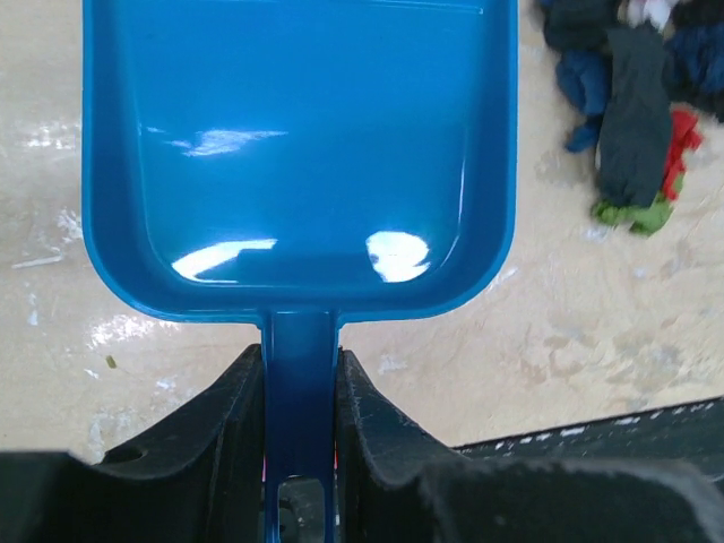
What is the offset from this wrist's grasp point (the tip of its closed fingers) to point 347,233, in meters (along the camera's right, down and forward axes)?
(0.014, -0.037, 0.001)

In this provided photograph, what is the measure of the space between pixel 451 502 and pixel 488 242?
0.116 metres

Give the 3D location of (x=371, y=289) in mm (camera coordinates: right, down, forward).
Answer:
(3, 5, 150)

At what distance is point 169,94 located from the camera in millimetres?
138

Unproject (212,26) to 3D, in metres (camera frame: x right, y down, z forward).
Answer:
(-0.044, -0.071, 0.138)

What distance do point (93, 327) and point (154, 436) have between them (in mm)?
220

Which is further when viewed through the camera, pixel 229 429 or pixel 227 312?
pixel 227 312

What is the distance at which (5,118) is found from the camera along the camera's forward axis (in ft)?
0.758

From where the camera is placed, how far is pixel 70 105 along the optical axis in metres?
0.237

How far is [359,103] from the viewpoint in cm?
14.5

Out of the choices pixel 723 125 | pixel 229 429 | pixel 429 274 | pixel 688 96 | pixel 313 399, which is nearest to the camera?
pixel 229 429

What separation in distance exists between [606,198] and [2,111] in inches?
13.52

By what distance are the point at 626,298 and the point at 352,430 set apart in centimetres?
32.1

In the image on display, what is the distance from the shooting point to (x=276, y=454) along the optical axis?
0.128 meters

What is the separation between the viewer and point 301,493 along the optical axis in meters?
0.128

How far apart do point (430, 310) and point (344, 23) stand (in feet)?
0.288

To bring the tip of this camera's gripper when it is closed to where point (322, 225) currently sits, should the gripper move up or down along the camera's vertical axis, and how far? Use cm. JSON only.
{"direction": "up", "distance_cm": 3.9}

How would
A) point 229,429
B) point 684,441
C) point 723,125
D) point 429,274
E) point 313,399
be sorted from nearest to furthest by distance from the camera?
point 229,429 → point 313,399 → point 429,274 → point 723,125 → point 684,441

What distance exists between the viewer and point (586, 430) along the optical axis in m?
0.363

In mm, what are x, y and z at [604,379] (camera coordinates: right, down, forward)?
(174, 78, 360)

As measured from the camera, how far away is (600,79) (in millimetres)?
283

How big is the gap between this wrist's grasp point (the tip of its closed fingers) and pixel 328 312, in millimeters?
22

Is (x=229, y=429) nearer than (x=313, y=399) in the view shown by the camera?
Yes

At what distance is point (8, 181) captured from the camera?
9.35 inches

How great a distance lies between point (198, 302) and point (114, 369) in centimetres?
17.5

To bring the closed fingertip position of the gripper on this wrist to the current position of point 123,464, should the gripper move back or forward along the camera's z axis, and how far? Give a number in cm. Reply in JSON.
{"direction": "back", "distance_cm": 8.7}
